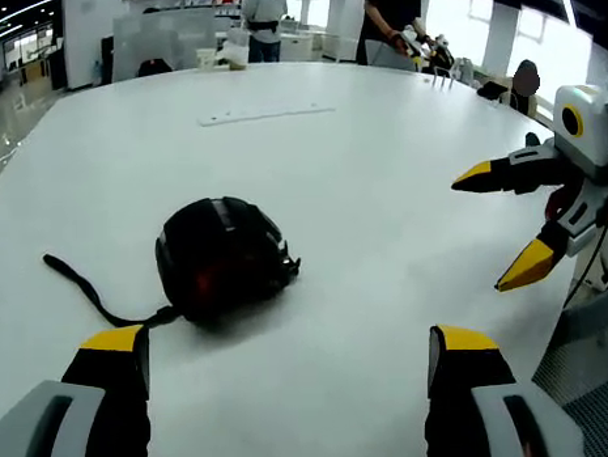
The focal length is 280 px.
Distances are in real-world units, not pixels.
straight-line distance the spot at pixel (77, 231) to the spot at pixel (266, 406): 27 centimetres
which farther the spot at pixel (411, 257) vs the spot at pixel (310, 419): the spot at pixel (411, 257)
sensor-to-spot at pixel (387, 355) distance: 19 centimetres
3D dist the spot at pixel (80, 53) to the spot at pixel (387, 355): 574 centimetres
